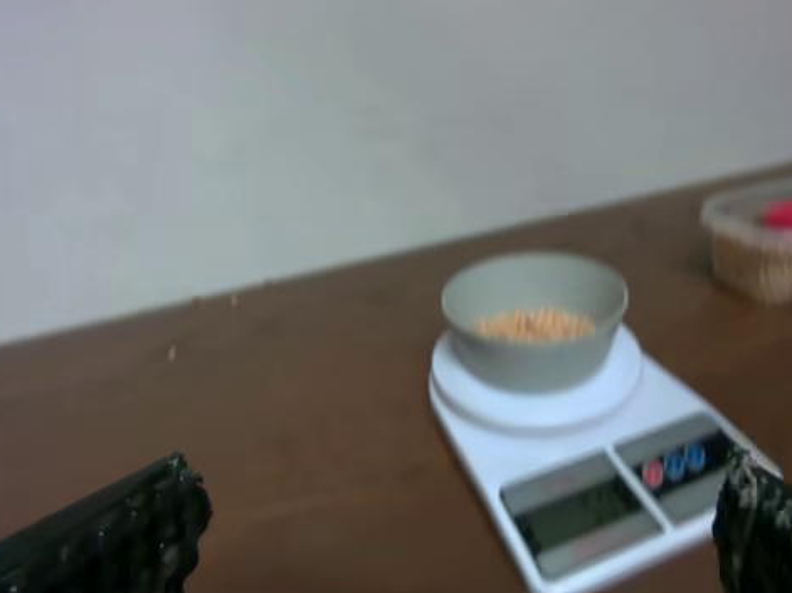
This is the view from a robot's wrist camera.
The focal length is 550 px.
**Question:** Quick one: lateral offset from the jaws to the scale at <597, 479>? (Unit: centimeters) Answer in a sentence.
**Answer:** To line the gripper up with the scale at <597, 479>, it needs to move 7.2 centimeters to the right.

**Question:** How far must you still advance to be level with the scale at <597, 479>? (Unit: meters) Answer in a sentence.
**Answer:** Ignoring sideways offset, the scale at <597, 479> is ahead of the fingertips along the tool axis by 0.153 meters.

